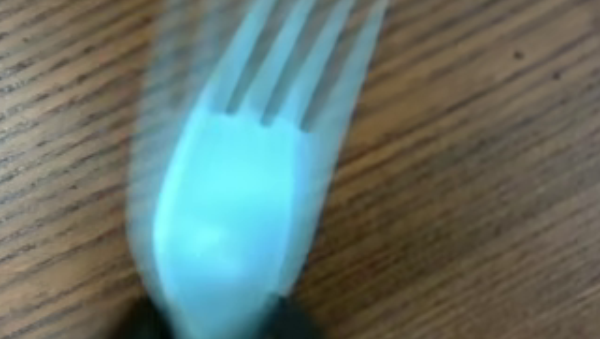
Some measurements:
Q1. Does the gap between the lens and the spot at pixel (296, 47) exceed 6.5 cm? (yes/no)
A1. Yes

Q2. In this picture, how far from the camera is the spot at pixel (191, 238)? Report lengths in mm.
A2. 94 mm

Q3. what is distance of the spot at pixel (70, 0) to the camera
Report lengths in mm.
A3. 84 mm

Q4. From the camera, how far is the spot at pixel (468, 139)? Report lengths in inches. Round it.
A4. 4 in

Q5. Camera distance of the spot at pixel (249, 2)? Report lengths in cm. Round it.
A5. 9 cm

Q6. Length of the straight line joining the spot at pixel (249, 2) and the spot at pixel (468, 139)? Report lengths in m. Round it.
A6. 0.04 m

